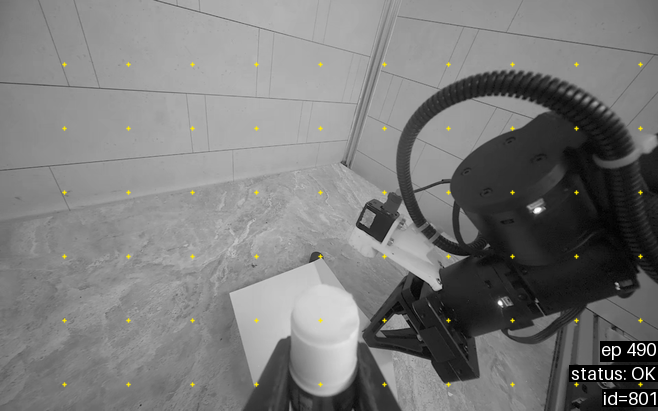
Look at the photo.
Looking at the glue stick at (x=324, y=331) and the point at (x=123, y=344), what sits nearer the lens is the glue stick at (x=324, y=331).
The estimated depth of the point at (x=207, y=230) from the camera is 465 millimeters.
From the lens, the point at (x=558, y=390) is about 354 millimeters away.
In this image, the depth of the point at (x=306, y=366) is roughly 71 millimeters.
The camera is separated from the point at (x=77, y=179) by 440 millimeters.
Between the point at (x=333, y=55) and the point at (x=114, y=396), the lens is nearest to the point at (x=114, y=396).
